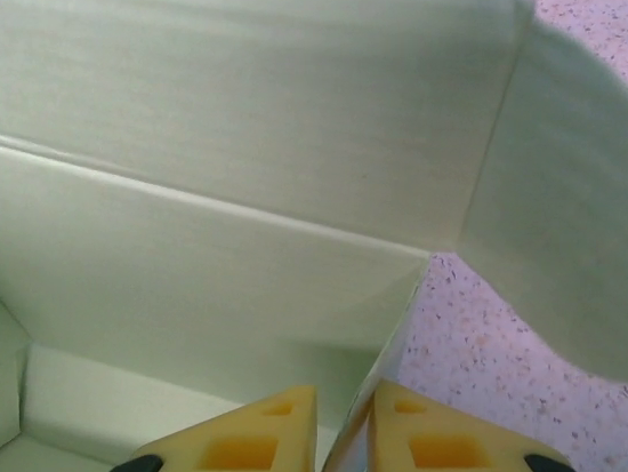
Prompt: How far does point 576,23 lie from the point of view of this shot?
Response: 27.2 centimeters

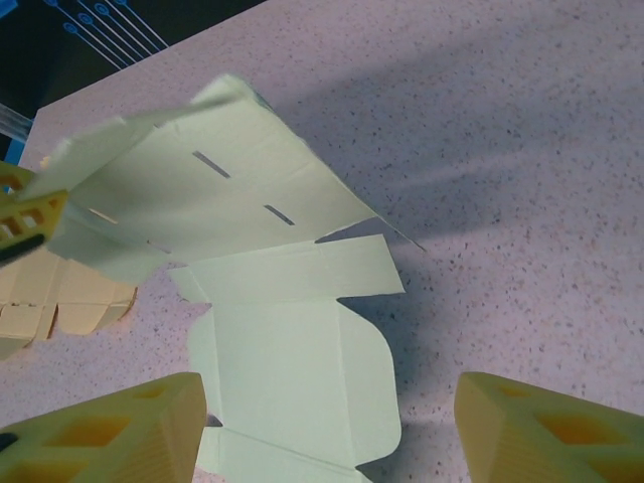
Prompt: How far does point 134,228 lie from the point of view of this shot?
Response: 27.3 centimeters

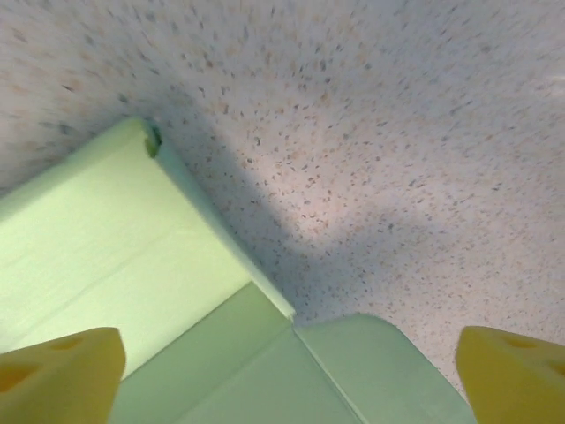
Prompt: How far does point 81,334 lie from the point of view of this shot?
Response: 8.5 centimeters

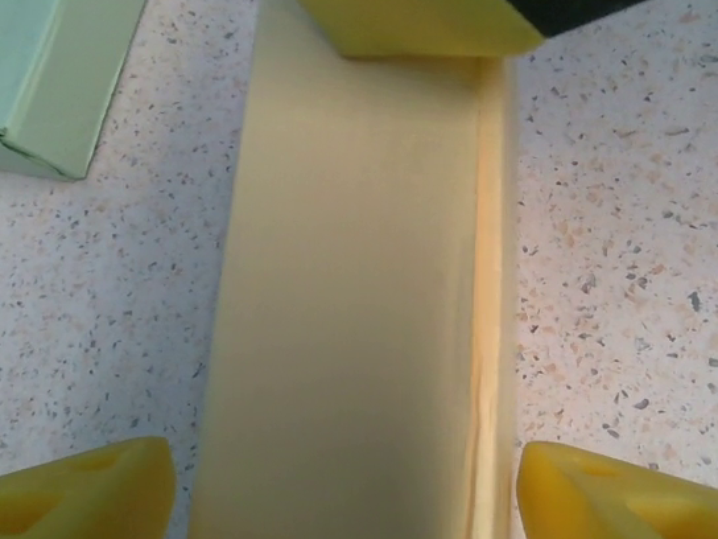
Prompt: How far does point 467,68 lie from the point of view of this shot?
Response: 7.8 centimeters

